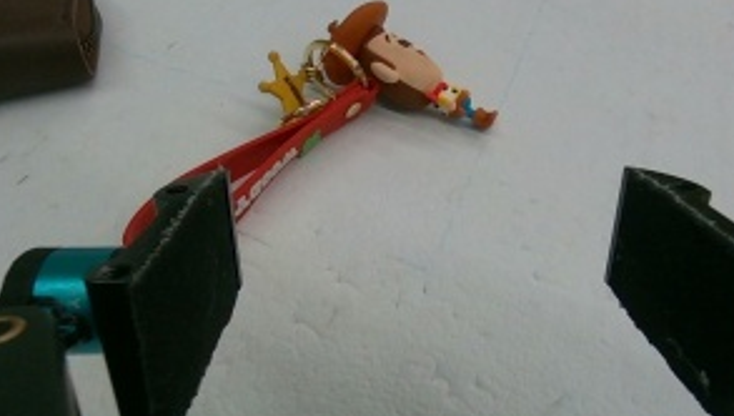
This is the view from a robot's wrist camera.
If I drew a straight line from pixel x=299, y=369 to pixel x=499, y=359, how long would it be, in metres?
0.059 metres
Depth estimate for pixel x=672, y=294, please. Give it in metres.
0.089 metres
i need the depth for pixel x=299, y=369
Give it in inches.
6.1 inches
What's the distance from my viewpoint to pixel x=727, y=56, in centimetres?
25.1 centimetres
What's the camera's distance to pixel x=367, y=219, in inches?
7.4 inches
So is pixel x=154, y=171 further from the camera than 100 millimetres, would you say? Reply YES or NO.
YES
